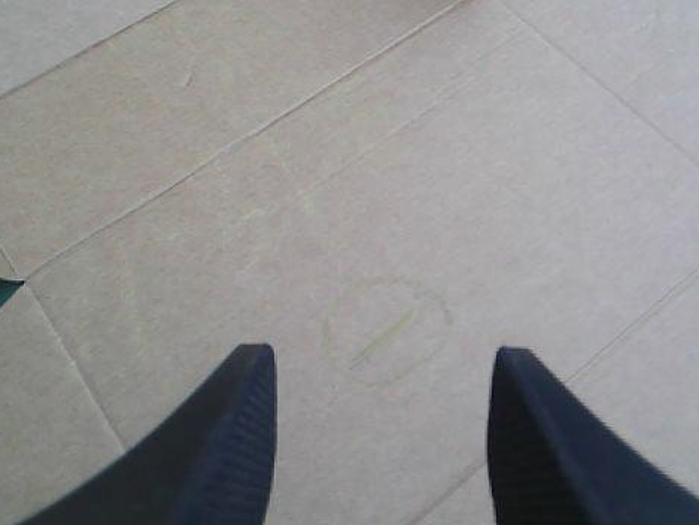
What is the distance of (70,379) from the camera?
1.046 ft

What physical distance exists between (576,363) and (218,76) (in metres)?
0.227

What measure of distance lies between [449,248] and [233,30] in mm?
174

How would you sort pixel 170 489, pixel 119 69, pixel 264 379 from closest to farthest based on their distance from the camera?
1. pixel 170 489
2. pixel 264 379
3. pixel 119 69

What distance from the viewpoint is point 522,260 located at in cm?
32.6

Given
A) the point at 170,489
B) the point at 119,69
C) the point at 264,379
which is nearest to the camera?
the point at 170,489

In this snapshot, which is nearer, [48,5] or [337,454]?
[337,454]

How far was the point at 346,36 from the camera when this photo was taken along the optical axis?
0.387 metres

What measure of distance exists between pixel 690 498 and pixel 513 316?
238 mm

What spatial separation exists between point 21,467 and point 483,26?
29.8 cm

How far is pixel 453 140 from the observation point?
0.354 metres

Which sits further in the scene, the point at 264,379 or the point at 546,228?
the point at 546,228

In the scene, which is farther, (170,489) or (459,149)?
(459,149)

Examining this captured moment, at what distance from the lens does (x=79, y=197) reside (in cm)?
35.9

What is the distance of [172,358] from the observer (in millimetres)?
320

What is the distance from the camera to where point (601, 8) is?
1.248ft

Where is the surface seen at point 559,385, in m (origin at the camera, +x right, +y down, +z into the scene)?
(0.030, 0.017, 0.105)

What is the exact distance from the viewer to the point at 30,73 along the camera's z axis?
0.395 m

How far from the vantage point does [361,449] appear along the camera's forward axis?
0.298 meters

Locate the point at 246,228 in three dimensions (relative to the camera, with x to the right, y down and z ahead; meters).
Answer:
(-0.048, -0.016, 0.343)

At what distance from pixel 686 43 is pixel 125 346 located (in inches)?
12.16

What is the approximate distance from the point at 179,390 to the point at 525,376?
9.06 inches

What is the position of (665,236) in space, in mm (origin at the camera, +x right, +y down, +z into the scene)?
(141, -12, 325)
